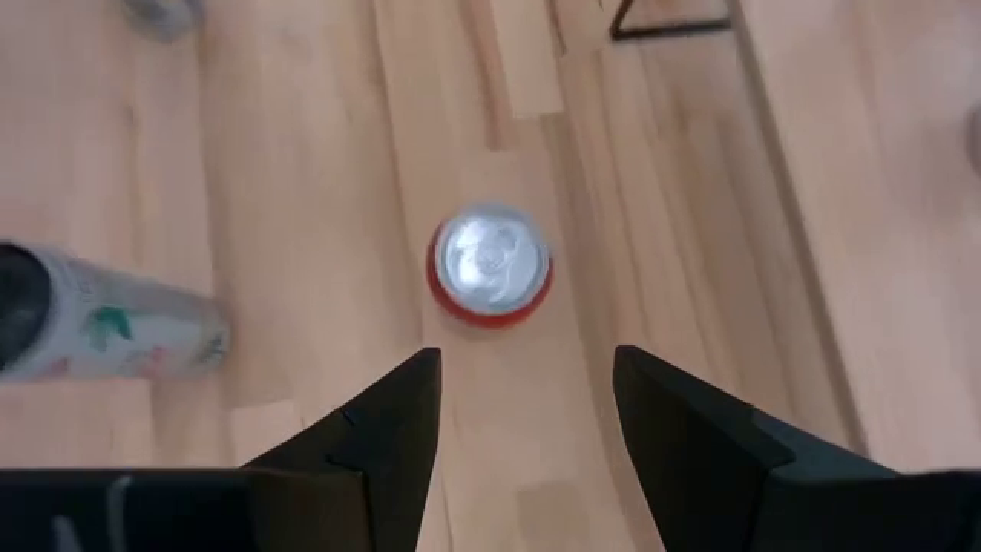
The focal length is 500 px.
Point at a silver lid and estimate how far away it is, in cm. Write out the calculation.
Position in the image: (492, 250)
Edges: (436, 259), (547, 259)
Size in pixels = 547 - 436 = 111 px
Actual size: about 5.4 cm
Distance from the camera = focal length * actual size / size in pixels = 500 * 5.4 / 111 = 24.3 cm
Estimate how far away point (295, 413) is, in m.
0.337
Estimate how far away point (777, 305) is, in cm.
37.4
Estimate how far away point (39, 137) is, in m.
0.359
